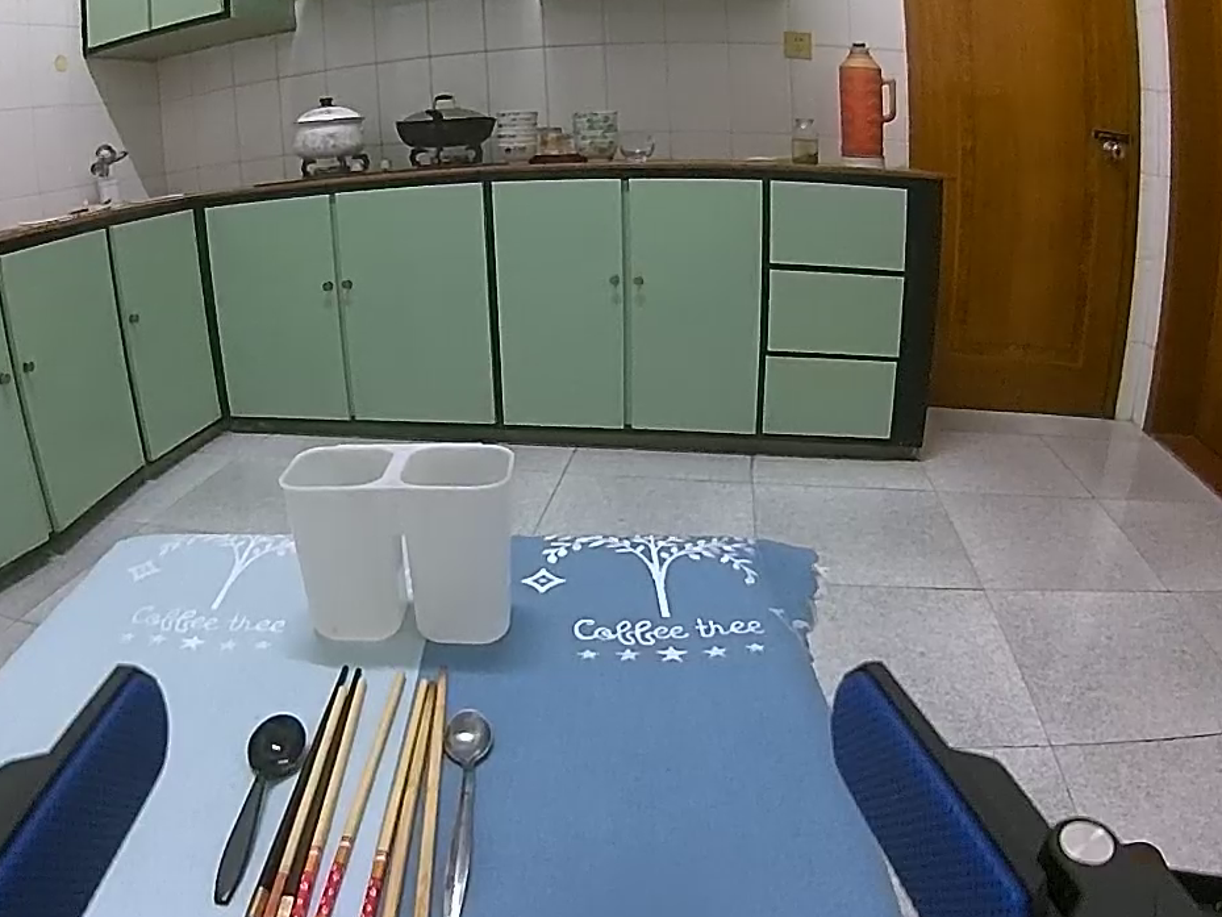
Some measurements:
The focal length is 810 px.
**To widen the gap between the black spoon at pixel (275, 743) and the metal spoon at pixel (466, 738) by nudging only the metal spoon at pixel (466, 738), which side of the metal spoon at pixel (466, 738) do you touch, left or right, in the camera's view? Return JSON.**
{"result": "left"}

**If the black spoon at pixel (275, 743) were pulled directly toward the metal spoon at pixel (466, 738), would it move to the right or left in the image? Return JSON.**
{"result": "right"}

